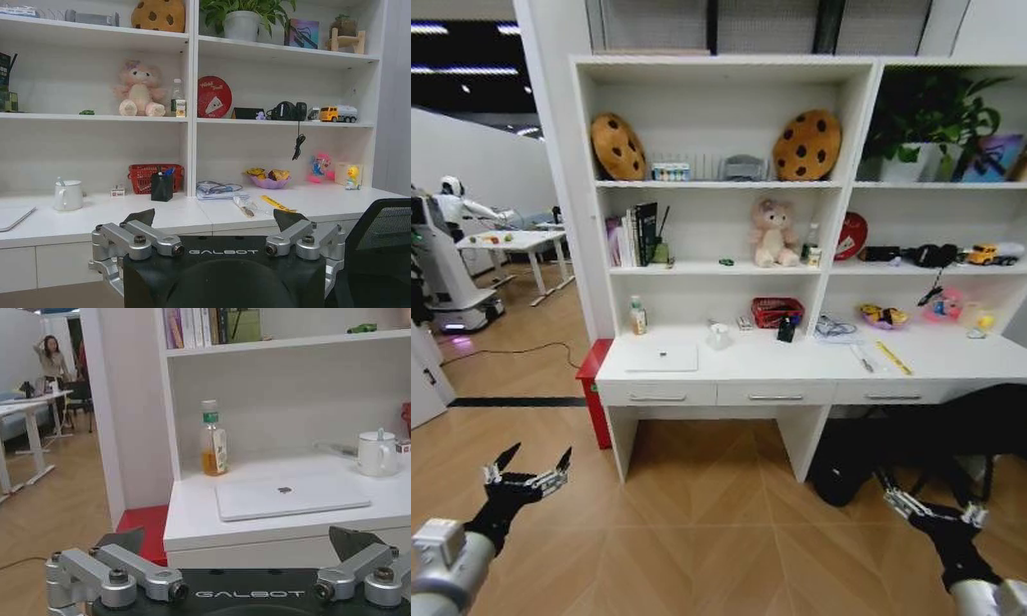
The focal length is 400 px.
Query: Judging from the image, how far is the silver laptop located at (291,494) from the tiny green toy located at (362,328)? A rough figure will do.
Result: 0.5 m
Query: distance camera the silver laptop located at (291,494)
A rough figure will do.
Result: 0.9 m
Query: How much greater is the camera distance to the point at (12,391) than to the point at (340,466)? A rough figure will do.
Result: 4.2 m
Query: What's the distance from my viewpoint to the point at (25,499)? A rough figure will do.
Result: 3.4 m
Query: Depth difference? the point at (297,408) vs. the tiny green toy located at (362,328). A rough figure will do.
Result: 0.2 m
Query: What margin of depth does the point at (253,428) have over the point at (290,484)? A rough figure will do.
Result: 0.3 m
